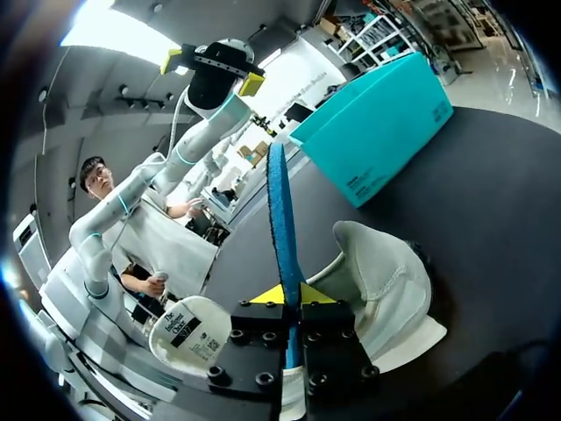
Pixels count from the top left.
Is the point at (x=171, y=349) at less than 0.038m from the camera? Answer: No.
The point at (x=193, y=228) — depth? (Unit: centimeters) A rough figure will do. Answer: Around 211cm.
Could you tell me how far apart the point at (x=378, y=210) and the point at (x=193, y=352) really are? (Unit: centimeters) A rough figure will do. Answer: Around 29cm.
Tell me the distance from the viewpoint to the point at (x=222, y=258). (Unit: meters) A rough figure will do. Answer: Around 0.80m.
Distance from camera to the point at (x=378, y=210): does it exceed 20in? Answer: No.
